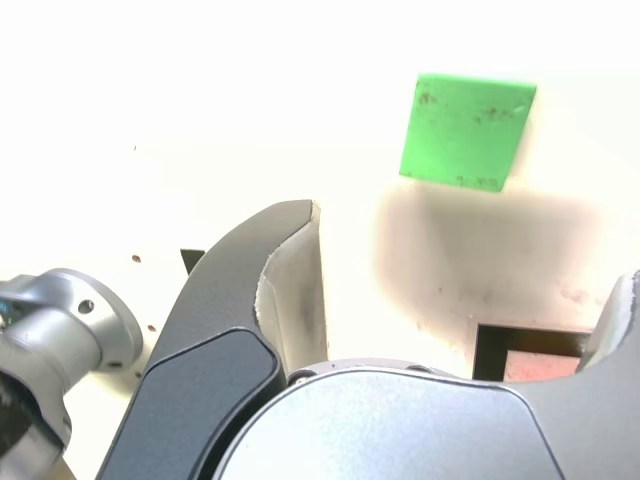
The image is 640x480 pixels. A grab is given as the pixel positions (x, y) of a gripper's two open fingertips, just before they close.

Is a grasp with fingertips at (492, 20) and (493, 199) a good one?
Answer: Yes

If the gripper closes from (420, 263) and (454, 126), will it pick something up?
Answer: No

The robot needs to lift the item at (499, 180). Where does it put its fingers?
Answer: [[387, 111], [538, 127]]

